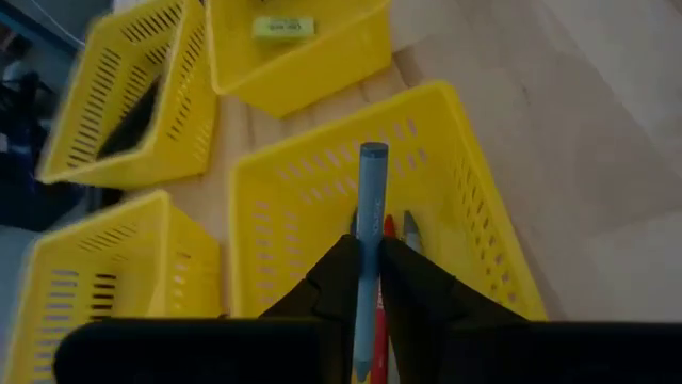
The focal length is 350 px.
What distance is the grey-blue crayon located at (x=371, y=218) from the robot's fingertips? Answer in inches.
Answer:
0.6 in
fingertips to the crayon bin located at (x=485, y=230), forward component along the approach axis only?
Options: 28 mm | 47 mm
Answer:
28 mm
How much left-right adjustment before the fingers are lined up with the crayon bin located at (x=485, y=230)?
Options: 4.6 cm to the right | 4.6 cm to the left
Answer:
4.6 cm to the right
